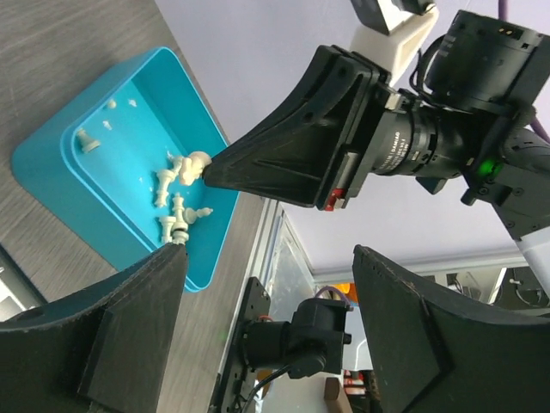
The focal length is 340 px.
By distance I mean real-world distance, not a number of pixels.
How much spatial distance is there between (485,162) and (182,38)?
424 mm

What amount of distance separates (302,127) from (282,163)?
30 millimetres

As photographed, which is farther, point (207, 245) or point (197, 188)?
point (197, 188)

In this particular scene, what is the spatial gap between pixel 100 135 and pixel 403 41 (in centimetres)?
26.3

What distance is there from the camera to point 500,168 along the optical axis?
0.238m

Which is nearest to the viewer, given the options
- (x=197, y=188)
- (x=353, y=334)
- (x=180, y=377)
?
(x=180, y=377)

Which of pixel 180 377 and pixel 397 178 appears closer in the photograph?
pixel 180 377

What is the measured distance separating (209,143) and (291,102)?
0.207 m

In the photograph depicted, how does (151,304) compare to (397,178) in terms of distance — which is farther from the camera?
(397,178)

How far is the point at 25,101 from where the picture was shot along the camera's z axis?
0.251 meters

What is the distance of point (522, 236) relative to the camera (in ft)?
0.865

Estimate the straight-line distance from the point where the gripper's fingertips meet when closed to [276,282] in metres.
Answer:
0.483

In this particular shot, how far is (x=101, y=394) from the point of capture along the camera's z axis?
0.075 metres

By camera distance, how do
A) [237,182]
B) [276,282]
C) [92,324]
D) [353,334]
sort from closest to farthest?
[92,324], [237,182], [353,334], [276,282]

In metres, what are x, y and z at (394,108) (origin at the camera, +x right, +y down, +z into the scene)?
(0.069, -0.058, 0.196)

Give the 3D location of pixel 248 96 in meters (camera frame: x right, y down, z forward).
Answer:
(-0.044, -0.179, 0.542)

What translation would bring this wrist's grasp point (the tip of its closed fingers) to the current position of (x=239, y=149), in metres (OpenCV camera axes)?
(-0.021, -0.057, 0.074)

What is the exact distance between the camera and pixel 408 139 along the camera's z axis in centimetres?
23.3

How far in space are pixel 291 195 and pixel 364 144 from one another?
0.201 feet

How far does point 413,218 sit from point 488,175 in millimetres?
457

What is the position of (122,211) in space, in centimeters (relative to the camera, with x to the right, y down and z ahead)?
(-11.2, 0.2, 24.6)

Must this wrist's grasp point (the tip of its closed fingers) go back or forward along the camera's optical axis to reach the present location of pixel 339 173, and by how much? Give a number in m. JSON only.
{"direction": "forward", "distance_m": 0.075}

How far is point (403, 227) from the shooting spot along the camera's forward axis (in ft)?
2.307

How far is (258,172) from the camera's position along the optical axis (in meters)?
0.231

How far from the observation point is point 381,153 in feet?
0.755

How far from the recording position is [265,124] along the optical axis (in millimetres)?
229

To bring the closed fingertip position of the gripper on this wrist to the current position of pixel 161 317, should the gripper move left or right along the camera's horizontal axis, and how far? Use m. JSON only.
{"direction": "left", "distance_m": 0.036}
